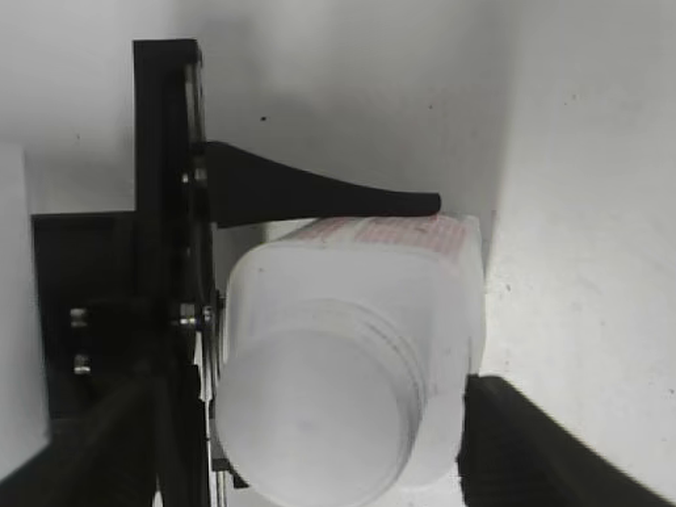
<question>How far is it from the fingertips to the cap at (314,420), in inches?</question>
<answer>0.4 in</answer>
